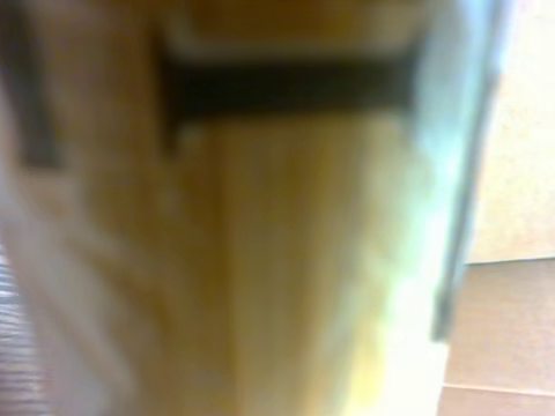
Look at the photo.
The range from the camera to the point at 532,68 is 11 inches.
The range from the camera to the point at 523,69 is 11 inches.
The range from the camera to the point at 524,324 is 24 inches.
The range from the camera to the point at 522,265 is 26 inches.
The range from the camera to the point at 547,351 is 23 inches.
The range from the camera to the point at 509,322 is 25 inches.
